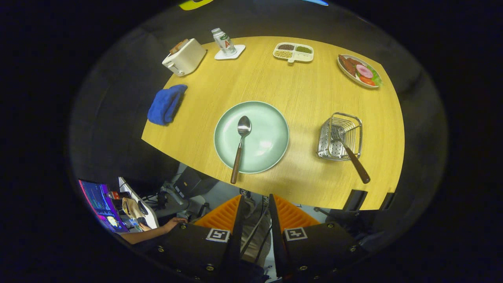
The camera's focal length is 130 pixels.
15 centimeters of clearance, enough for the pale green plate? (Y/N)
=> N.
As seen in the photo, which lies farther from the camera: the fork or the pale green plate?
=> The pale green plate.
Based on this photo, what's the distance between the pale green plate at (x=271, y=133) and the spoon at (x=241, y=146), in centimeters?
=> 8.9 centimeters.
